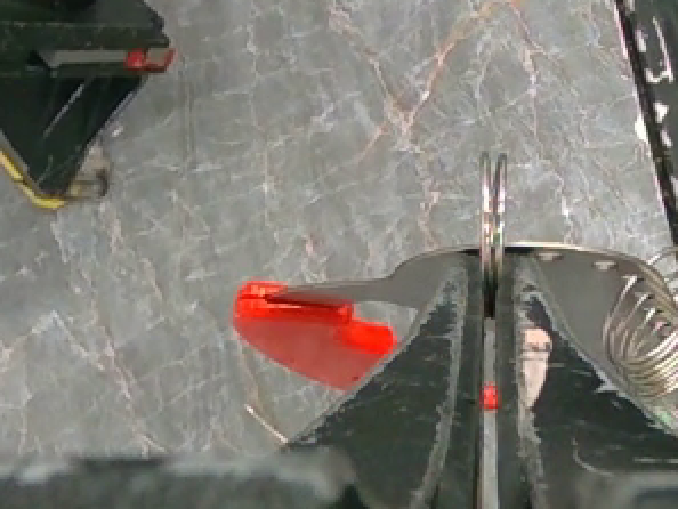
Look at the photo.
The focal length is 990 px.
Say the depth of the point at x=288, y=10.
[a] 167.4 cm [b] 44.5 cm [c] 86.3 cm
b

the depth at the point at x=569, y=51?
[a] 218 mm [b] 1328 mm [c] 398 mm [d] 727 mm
c

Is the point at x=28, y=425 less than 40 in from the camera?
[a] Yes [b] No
a

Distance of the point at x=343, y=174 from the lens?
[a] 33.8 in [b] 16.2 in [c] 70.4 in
b

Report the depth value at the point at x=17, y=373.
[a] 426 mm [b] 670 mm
a

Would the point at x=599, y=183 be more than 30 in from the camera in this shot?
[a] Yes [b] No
b

